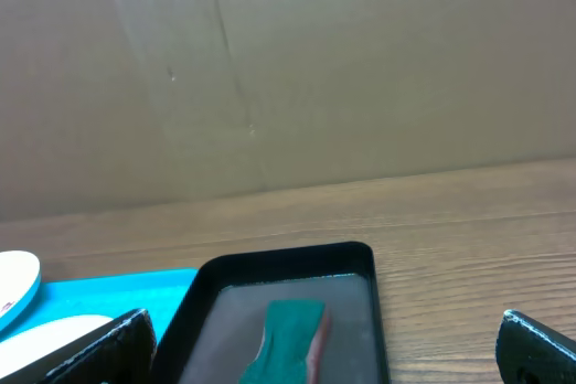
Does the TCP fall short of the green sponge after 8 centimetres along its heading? Yes.
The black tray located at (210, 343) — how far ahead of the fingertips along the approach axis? 18 centimetres.
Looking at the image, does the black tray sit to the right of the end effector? No.
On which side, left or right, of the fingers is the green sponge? Left.
